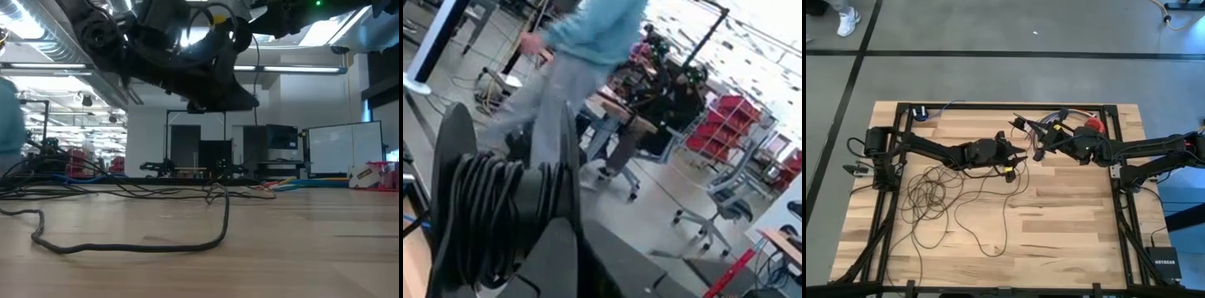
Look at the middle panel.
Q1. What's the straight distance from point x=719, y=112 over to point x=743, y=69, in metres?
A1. 0.555 metres.

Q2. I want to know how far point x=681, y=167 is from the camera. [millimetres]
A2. 5667 millimetres.

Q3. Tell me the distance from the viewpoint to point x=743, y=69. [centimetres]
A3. 539.7 centimetres.

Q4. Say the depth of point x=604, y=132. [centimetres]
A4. 353.3 centimetres.

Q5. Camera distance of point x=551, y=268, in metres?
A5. 0.073 metres.

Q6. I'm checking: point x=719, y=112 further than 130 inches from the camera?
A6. Yes.

